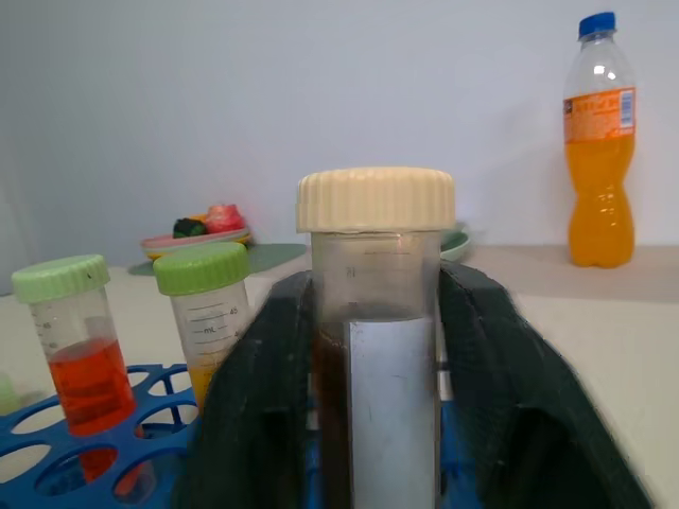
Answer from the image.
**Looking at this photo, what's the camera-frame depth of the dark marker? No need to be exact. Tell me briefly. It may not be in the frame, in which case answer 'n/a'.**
n/a

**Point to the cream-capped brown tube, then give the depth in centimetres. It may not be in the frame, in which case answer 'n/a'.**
x=375, y=319, 9 centimeters

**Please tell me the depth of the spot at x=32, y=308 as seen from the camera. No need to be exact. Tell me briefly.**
Roughly 16 centimeters from the viewpoint.

